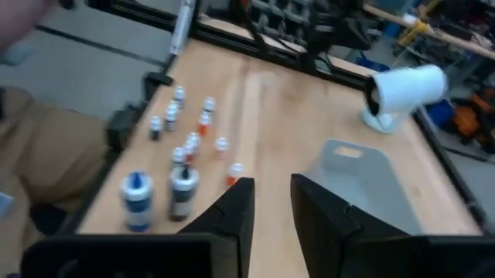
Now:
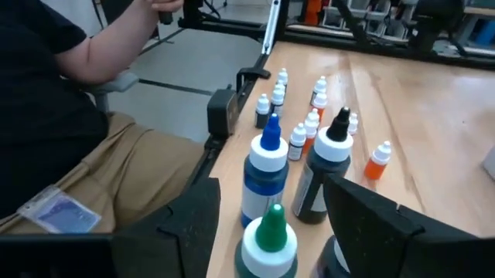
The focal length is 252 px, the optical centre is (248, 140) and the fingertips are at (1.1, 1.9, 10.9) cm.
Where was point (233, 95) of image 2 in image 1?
[129, 116]
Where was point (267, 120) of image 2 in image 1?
[159, 134]
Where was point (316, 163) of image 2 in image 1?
[174, 190]
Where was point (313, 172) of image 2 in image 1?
[173, 195]
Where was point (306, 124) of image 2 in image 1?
[187, 144]
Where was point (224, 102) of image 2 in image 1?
[118, 126]
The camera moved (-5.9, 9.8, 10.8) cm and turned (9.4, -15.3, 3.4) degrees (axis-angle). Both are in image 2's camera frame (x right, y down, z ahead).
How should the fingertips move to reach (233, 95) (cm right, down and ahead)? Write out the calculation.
Same point in image 1: (129, 116)
Lens distortion: small
Without the rotation = (129, 116) rotated by (-9.4, 15.3, -3.4) degrees = (204, 163)
Parallax in y = 163 - 95 = 68 px
Pixels from centre = 163 - 140 = 23 px
Depth = (focal length * move down - pixels from centre * move ahead) / parallax = (252 * 9.8 - 23 * 10.8) / 68 = (2469.6 - 248.4) / 68 = 2221.2 / 68 = 32.7 cm
Right of the camera = (x - centre x) * depth / focal length = (233 - 248) * 32.7 / 252 = -1.9 cm
Down from the camera = (y - centre y) * depth / focal length = (95 - 140) * 32.7 / 252 = -5.8 cm
From the fingertips = (right, down, depth) - fingertips = (-1.9, -5.8, 32.7) - (1.1, 1.9, 10.9) = (-3.0, -7.7, 21.8) cm
Between the fingers? no
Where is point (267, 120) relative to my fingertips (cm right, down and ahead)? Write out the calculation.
Same point in image 1: (159, 134)
Lens distortion: small
Without the rotation = (159, 134) rotated by (-9.4, 15.3, -3.4) degrees = (230, 178)
Parallax in y = 178 - 120 = 58 px
Pixels from centre = 178 - 140 = 38 px
Depth = (focal length * move down - pixels from centre * move ahead) / parallax = (252 * 9.8 - 38 * 10.8) / 58 = (2469.6 - 410.4) / 58 = 2059.2 / 58 = 35.5 cm
Right of the camera = (x - centre x) * depth / focal length = (267 - 248) * 35.5 / 252 = 2.7 cm
Down from the camera = (y - centre y) * depth / focal length = (120 - 140) * 35.5 / 252 = -2.8 cm
From the fingertips = (right, down, depth) - fingertips = (2.7, -2.8, 35.5) - (1.1, 1.9, 10.9) = (1.6, -4.7, 24.6) cm
Between the fingers? no
